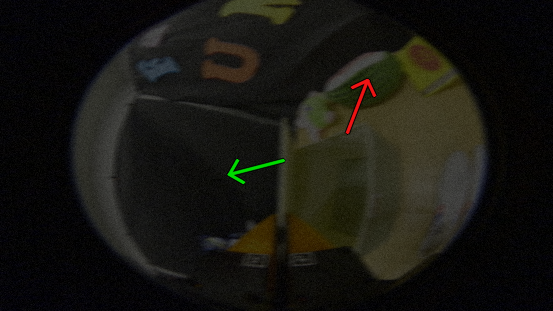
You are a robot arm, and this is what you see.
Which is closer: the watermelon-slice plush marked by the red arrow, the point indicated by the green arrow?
the watermelon-slice plush marked by the red arrow

